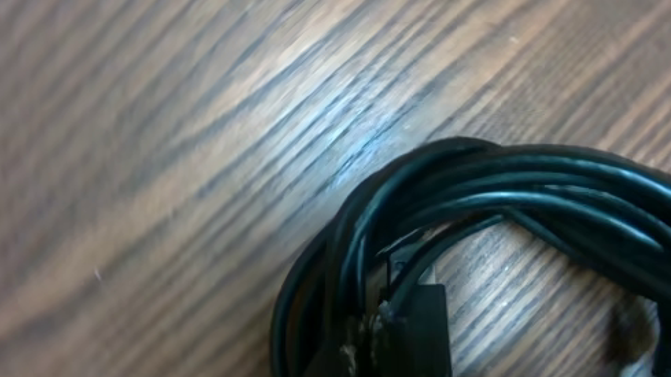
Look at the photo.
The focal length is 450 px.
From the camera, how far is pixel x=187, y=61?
About 12.9 cm.

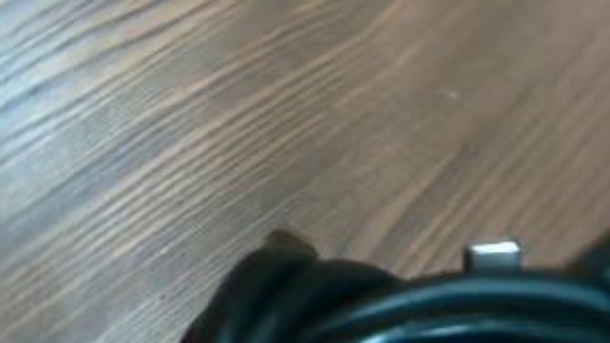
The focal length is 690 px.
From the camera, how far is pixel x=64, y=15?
About 24.3 cm.

